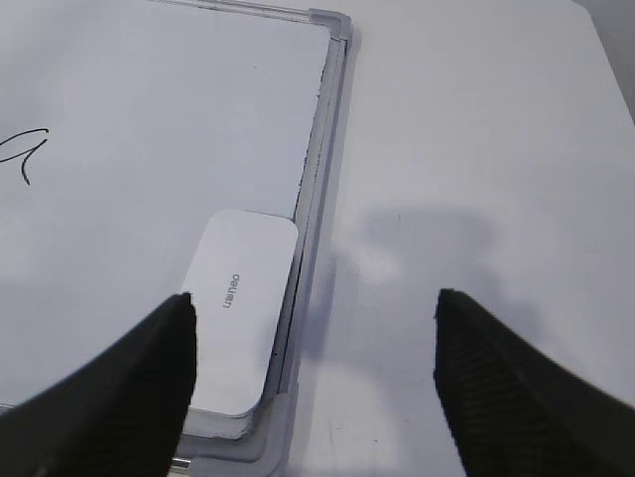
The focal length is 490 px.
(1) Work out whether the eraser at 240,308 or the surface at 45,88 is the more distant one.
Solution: The surface at 45,88
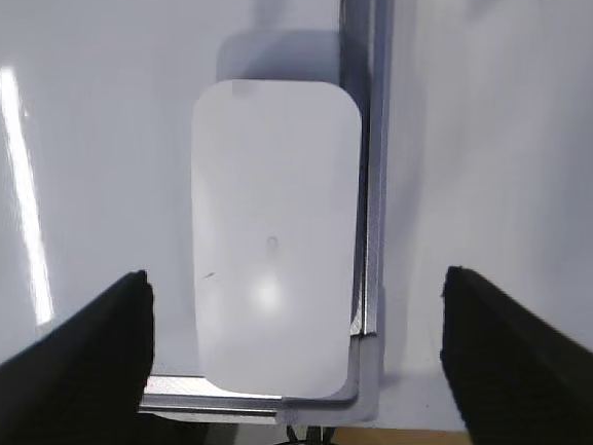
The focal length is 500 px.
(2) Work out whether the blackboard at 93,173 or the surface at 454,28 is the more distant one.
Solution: The blackboard at 93,173
